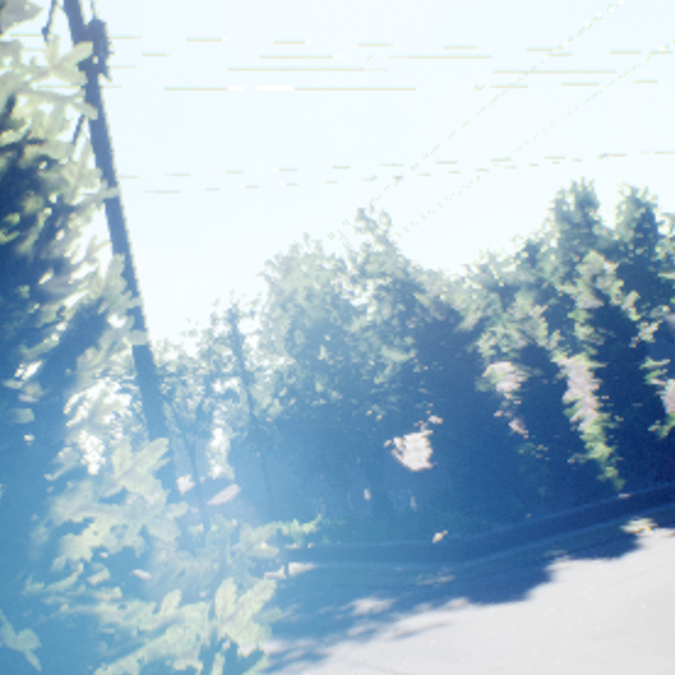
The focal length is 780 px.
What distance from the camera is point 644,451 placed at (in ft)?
114

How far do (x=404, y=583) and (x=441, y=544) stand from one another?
3.63 meters

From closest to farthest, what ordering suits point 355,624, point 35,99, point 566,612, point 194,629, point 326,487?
point 194,629, point 35,99, point 566,612, point 355,624, point 326,487

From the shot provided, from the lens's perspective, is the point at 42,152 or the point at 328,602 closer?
the point at 42,152

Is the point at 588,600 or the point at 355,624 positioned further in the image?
the point at 355,624

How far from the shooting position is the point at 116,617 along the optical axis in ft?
15.4

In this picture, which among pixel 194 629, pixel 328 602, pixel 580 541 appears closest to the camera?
pixel 194 629

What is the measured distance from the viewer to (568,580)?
2093 centimetres

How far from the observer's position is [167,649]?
15.1ft

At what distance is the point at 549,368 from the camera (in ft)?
107

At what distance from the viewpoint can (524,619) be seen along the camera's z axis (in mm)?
17435

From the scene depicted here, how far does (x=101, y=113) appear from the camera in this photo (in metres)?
9.03

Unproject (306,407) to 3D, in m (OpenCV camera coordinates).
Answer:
(-1.51, 3.20, 34.75)

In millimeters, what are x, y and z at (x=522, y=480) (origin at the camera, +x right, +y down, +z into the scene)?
(6619, 5389, 29689)

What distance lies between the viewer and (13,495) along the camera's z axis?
14.6 ft

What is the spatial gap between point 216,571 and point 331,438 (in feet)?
95.3

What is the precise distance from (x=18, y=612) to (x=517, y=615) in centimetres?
1582

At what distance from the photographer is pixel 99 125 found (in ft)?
29.4

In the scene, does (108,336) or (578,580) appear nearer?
(108,336)

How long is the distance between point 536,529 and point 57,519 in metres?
26.7

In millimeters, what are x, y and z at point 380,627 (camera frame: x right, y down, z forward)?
(990, 7299, 19429)

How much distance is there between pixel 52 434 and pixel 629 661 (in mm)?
11074

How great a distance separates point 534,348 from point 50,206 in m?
28.9
